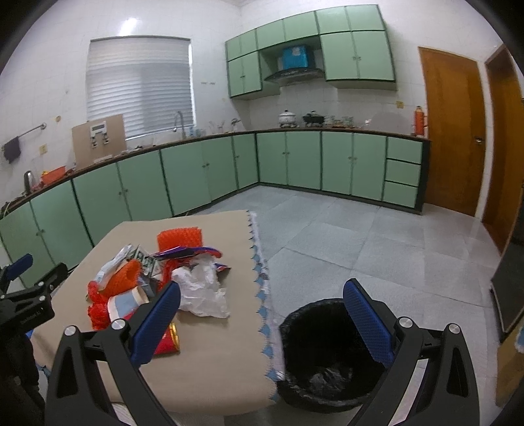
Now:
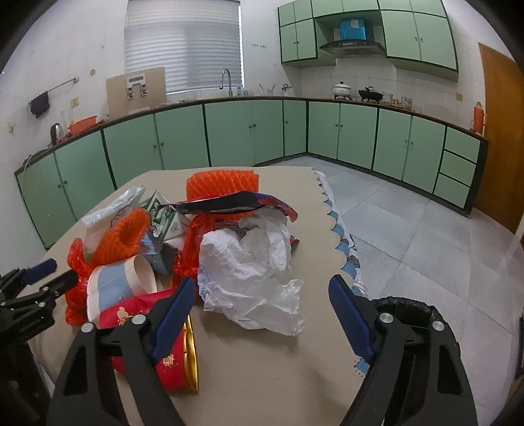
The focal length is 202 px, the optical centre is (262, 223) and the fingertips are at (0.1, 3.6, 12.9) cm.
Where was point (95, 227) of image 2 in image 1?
[107, 273]
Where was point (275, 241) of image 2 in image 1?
[207, 270]
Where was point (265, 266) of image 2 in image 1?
[204, 283]
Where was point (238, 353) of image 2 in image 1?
[198, 330]
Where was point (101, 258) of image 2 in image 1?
[113, 291]
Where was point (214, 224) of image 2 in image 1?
[177, 264]
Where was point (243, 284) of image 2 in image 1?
[194, 292]
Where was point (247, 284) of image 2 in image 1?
[196, 292]
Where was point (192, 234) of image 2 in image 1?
[166, 271]
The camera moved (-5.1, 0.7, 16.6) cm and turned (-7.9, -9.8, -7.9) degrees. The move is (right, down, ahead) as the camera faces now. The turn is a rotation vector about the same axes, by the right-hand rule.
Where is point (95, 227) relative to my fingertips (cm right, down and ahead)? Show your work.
Same point in image 1: (107, 273)
Lens distortion: too large to triangulate
Estimated depth ~ 17.2 cm
Right of the camera ~ -19.1 cm
Down from the camera ~ 0.5 cm
From the fingertips = (right, down, depth) - fingertips = (-19.1, 0.5, 17.2) - (0.1, 3.6, 12.9) = (-19.2, -3.1, 4.3) cm
Would the fingertips close on that exact spot? no
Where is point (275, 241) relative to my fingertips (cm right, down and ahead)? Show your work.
Same point in image 1: (207, 270)
Lens distortion: too large to triangulate
Estimated depth ~ 17.3 cm
Right of the camera = (x - centre x) * depth / focal length = (275 - 262) * 17.3 / 202 = 1.1 cm
Down from the camera = (y - centre y) * depth / focal length = (241 - 223) * 17.3 / 202 = 1.5 cm
From the fingertips = (right, down, depth) - fingertips = (1.1, 1.5, 17.3) - (0.1, 3.6, 12.9) = (1.0, -2.1, 4.4) cm
Would the fingertips close on that exact spot? no
